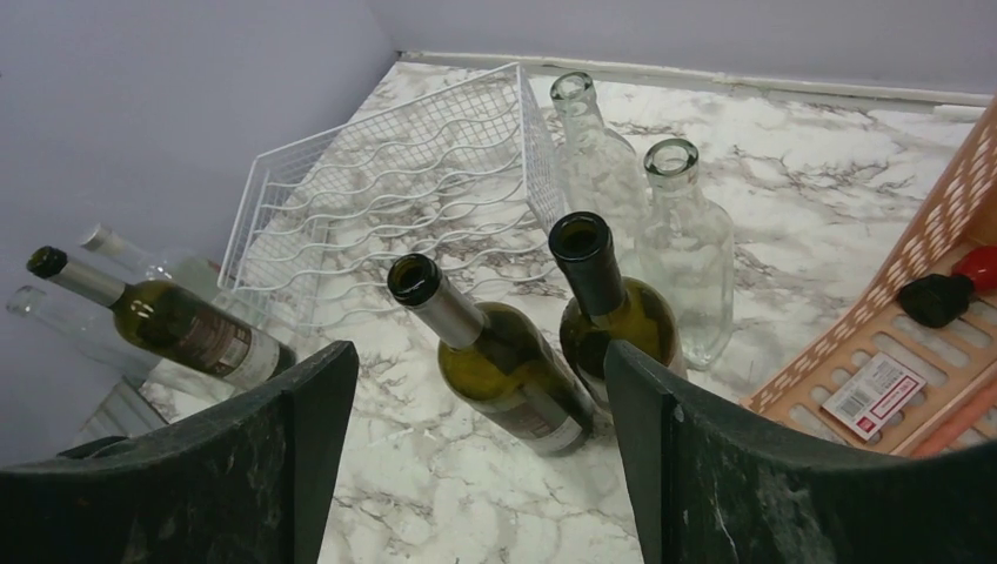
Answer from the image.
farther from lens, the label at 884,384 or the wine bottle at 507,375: The label.
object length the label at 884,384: 2.6 inches.
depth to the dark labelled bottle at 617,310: 11.0 inches.
